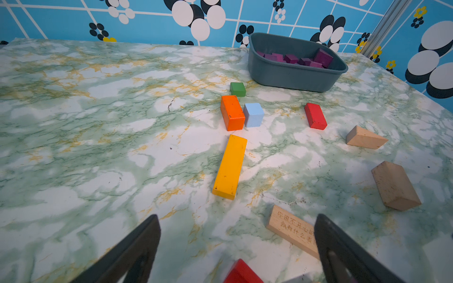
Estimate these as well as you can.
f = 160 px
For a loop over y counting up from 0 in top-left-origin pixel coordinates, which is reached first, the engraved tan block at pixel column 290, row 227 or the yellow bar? the yellow bar
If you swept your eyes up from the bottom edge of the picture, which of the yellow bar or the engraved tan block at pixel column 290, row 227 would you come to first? the engraved tan block
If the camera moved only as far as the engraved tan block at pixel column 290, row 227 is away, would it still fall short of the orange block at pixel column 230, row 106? yes
